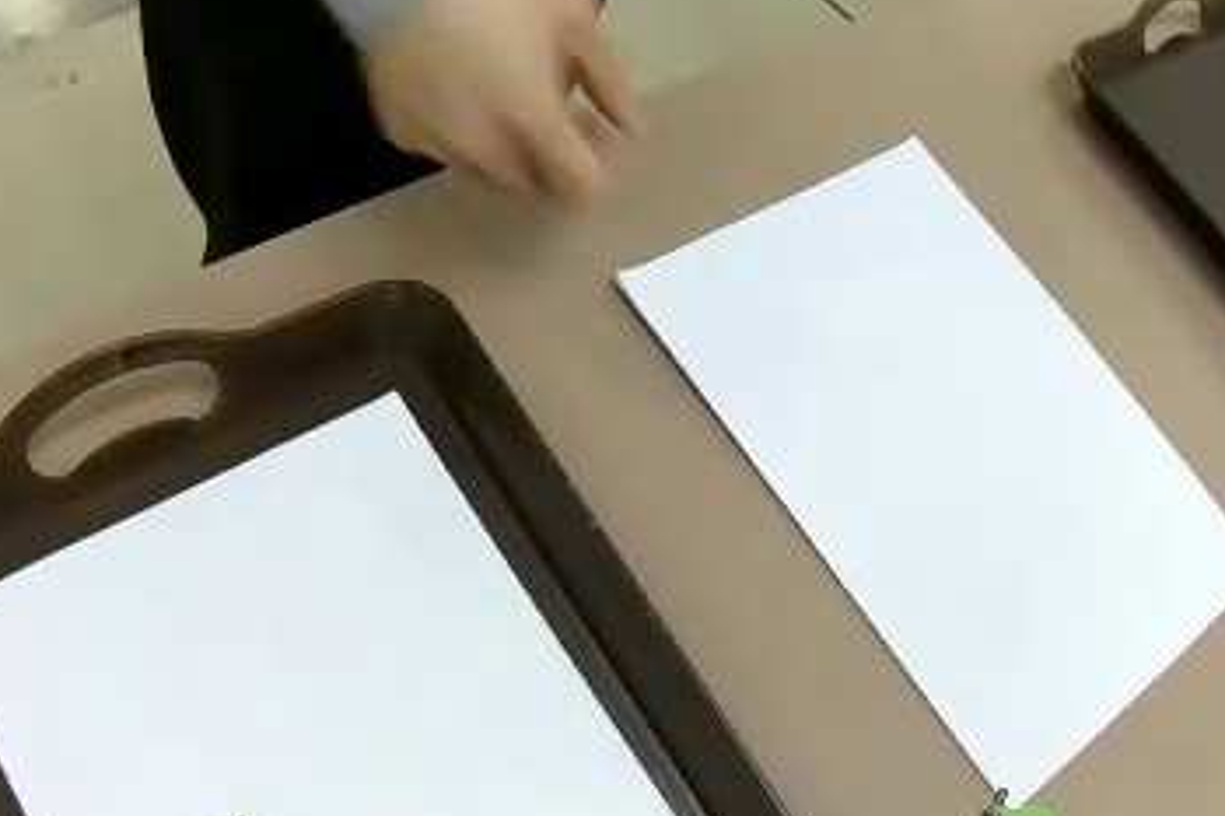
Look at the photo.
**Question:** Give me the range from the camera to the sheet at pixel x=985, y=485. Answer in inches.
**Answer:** 22.7 in

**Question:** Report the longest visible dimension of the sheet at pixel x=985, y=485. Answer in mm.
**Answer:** 296 mm

